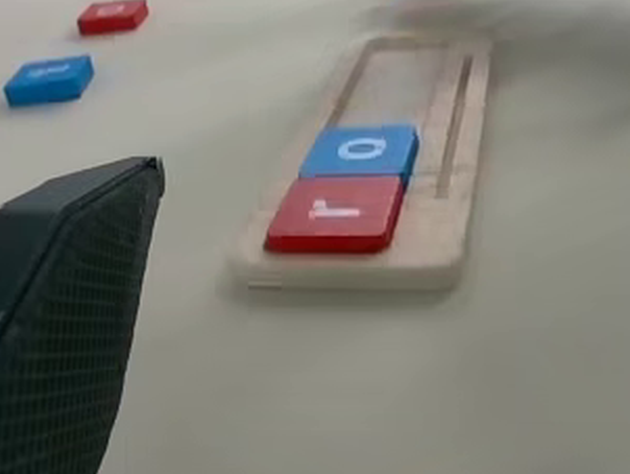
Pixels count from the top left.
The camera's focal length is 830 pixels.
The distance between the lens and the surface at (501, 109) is 28 cm.
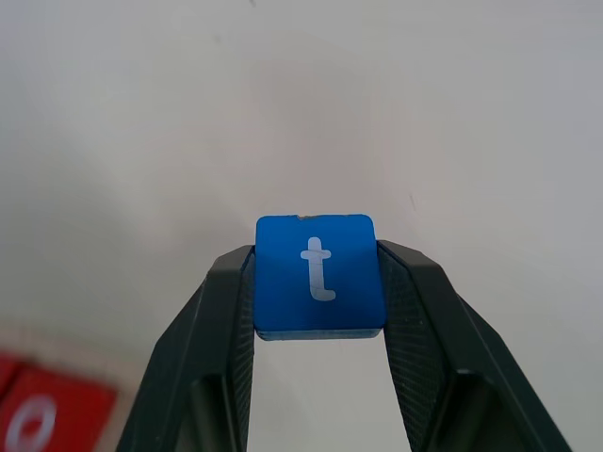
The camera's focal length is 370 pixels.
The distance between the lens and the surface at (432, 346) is 6 cm.
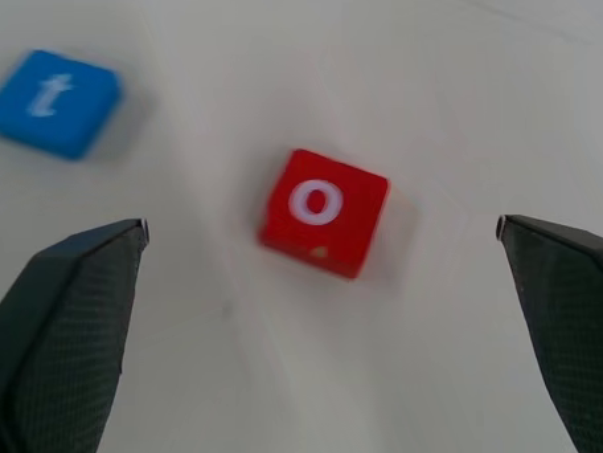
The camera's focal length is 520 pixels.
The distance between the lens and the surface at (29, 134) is 15 cm.
